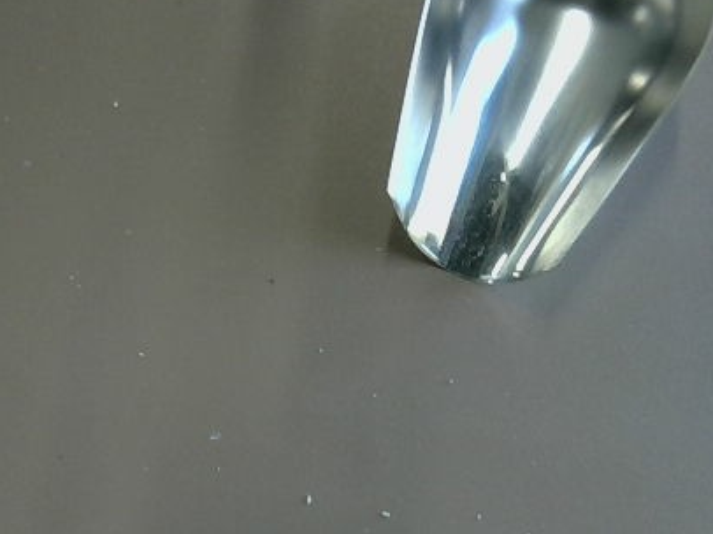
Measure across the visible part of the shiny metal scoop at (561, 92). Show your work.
Real size: about 8.9 cm
Edges: (414, 60), (661, 115)
Apparent size = sqrt((661 - 414)^2 + (115 - 60)^2) = 253 px
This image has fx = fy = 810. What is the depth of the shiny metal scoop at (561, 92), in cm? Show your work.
Depth = focal length * real size / apparent size = 810 * 8.9 / 253 = 28.5 cm
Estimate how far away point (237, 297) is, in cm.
31.3
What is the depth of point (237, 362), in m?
0.309
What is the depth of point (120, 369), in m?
0.312
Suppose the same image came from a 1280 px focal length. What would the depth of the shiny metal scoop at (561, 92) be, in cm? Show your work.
Depth = focal length * real size / apparent size = 1280 * 8.9 / 253 = 45.0 cm
